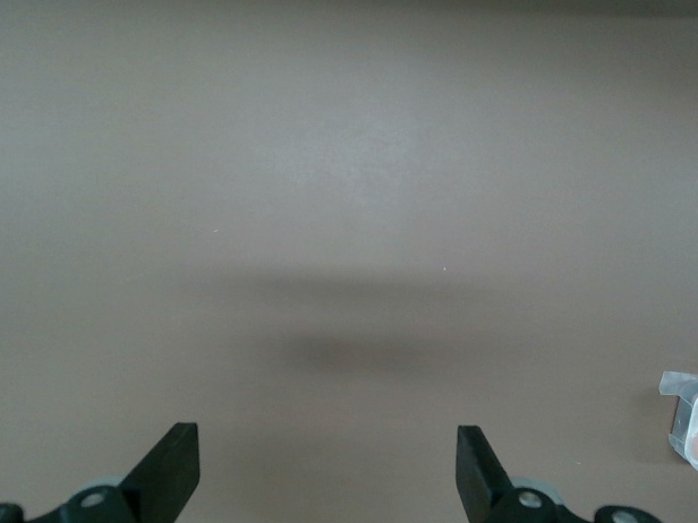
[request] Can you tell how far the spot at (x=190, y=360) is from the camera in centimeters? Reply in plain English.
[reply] It's 54.3 centimeters away.
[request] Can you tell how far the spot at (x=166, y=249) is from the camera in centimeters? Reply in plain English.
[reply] It's 52.8 centimeters away.
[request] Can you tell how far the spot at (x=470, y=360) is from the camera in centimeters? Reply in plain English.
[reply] It's 53.7 centimeters away.
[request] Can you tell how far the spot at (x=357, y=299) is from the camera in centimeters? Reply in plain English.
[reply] It's 53.1 centimeters away.
